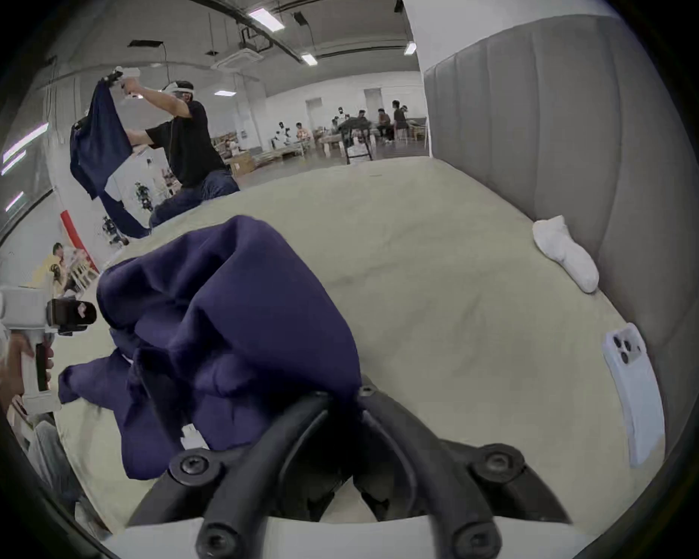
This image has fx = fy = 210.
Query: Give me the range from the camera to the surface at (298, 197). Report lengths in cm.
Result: 54.4 cm.
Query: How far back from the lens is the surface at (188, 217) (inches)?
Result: 29.6 in.
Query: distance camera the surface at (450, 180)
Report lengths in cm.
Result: 49.0 cm.
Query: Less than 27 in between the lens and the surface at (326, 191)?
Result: Yes.
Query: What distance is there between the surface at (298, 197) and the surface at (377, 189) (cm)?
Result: 21.5 cm.
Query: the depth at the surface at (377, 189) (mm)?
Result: 488 mm.
